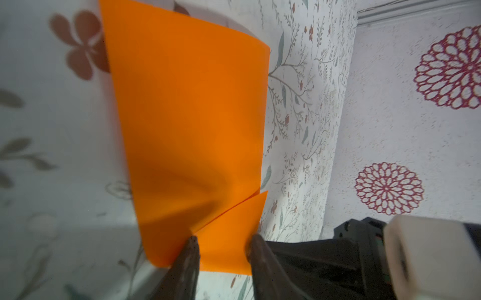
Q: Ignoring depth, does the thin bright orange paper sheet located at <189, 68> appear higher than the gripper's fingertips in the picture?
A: Yes.
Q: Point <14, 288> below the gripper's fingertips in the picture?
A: Yes.
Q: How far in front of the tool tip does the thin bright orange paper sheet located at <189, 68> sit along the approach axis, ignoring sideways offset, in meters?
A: Estimated 0.022 m.
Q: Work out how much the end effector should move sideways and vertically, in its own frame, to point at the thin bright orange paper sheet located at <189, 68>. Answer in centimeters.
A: Move the gripper 1.6 cm left and 8.4 cm up.
